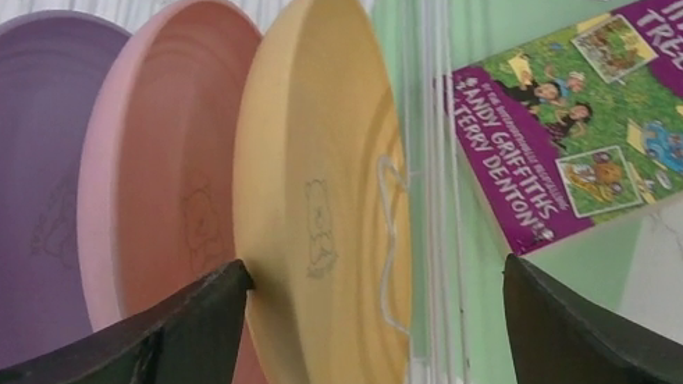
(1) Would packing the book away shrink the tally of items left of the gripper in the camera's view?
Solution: no
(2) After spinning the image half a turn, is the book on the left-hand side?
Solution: yes
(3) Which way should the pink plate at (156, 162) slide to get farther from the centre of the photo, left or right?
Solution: left
